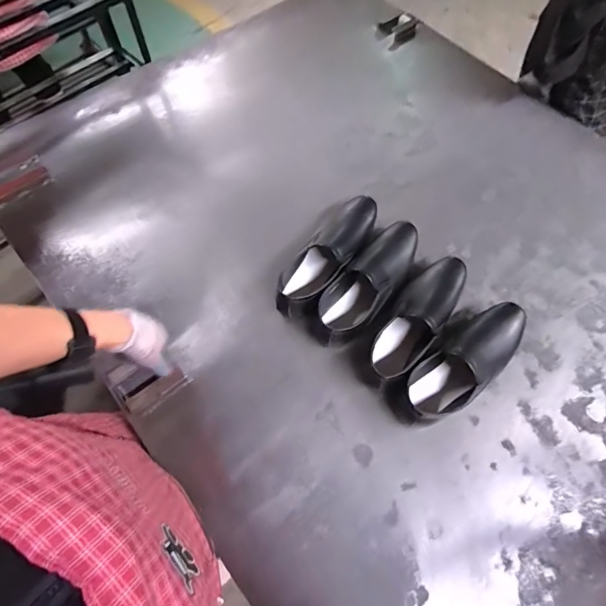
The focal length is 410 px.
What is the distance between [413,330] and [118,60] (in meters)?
1.352

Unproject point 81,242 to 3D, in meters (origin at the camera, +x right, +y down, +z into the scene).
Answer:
(-0.445, -0.122, 0.816)

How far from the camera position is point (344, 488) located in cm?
62.6

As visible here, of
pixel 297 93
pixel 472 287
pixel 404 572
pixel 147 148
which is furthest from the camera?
pixel 297 93

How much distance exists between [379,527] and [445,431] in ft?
0.605

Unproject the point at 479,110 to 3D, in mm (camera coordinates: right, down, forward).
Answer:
(429, -470, 989)

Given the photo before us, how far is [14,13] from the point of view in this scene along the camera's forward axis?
3.574 ft

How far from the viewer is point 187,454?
664 millimetres

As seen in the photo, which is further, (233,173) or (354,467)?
(233,173)

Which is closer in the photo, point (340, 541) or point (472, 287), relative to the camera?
point (340, 541)

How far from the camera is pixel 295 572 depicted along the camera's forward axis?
0.587 meters

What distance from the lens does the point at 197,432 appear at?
2.227 feet

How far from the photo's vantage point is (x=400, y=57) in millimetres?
1114

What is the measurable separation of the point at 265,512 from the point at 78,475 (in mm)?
431

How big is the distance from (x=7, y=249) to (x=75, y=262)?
0.807 metres

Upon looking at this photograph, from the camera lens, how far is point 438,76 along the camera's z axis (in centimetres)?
111.1

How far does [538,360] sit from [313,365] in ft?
1.331

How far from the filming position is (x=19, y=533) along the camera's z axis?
20.9 cm

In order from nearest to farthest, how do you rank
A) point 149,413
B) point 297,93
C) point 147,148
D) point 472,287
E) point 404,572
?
point 404,572 < point 149,413 < point 472,287 < point 147,148 < point 297,93

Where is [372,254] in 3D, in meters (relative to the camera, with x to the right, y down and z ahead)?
(0.127, -0.088, 0.743)

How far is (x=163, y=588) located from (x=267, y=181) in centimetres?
80.4

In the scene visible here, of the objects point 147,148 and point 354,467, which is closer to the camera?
point 354,467

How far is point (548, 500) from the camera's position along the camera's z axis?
639mm
